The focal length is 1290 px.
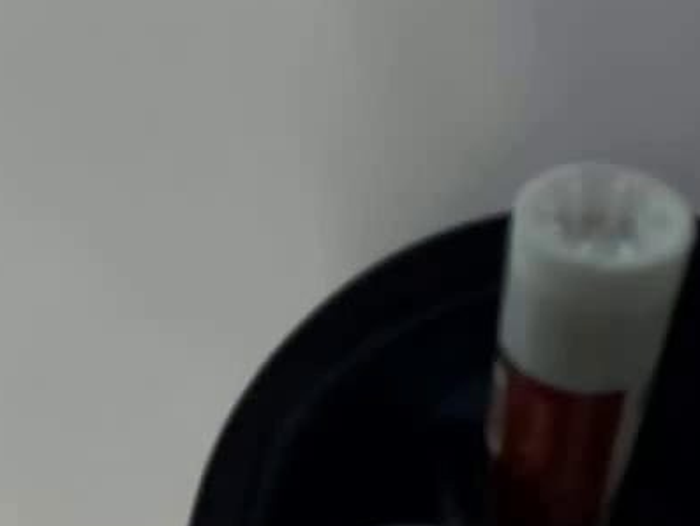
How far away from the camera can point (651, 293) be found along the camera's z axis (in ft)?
0.446

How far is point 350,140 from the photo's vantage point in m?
0.270

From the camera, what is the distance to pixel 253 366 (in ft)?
0.872

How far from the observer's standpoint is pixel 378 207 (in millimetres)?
267

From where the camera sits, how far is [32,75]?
0.283 metres

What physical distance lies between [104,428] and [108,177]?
5.3 cm

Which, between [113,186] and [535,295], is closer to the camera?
[535,295]

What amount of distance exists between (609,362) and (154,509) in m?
0.147

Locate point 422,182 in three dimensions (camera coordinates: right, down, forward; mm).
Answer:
(15, -16, 267)

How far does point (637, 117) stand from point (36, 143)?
12.6cm

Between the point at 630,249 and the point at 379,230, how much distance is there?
0.133 metres

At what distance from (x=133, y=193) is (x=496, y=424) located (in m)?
0.141

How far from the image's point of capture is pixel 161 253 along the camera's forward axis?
0.894ft

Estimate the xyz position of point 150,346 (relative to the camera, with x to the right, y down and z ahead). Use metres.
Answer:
(-0.042, 0.018, 0.270)

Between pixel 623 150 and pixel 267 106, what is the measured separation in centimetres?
7.4

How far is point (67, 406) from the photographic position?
0.270 metres

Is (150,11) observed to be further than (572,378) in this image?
Yes

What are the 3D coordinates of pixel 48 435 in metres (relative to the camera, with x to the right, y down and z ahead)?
(-0.064, 0.036, 0.270)

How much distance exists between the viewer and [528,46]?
0.268 meters

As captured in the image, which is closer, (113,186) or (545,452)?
(545,452)

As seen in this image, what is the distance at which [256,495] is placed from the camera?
0.567ft
